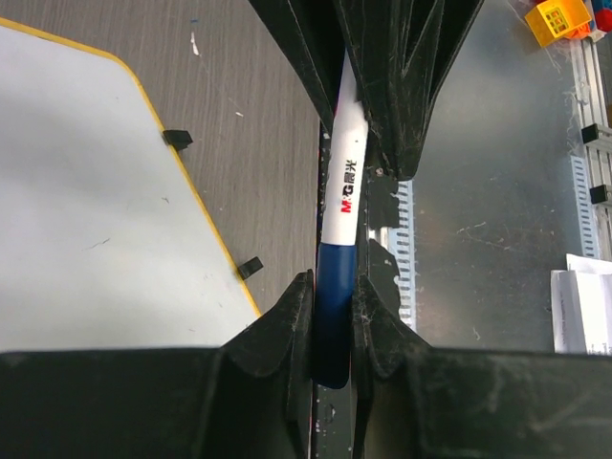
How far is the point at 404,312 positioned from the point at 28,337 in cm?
38.1

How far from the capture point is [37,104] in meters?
0.271

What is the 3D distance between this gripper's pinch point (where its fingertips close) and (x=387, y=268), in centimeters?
35.4

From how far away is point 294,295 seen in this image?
11.5cm

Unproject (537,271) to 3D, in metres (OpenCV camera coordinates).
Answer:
(0.345, 0.062, 0.588)

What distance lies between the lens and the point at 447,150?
1.861 feet

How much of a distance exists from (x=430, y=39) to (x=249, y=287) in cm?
34.5

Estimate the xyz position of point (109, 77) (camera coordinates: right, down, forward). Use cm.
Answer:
(-16.2, -12.6, 35.4)

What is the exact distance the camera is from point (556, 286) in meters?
0.589

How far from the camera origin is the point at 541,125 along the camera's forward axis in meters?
0.662

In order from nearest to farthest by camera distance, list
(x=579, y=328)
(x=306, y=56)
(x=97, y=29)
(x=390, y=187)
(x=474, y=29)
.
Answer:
(x=306, y=56) → (x=97, y=29) → (x=390, y=187) → (x=579, y=328) → (x=474, y=29)

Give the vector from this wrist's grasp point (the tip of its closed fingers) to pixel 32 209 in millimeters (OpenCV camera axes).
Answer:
(-157, -29, 85)

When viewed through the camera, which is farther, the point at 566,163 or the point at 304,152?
the point at 566,163

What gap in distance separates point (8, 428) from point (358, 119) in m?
0.101

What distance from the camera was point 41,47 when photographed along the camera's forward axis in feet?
0.972

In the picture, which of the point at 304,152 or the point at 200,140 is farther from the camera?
the point at 304,152

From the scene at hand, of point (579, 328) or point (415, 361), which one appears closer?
point (415, 361)

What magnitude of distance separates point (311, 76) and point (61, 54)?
27.9 centimetres

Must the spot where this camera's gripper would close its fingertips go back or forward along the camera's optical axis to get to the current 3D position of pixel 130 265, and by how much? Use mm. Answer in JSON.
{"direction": "forward", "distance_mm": 131}

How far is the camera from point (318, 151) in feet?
1.609

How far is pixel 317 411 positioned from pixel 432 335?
0.554 ft

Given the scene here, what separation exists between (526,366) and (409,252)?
1.601 feet

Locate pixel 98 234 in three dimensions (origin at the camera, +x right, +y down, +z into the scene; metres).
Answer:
(-0.129, 0.003, 0.268)

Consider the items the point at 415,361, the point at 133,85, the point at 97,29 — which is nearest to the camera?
the point at 415,361

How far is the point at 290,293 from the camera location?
11.8 cm

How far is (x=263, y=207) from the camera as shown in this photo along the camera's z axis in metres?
0.450

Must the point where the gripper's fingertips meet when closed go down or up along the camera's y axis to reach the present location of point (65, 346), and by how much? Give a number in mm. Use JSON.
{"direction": "down", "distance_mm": 40}
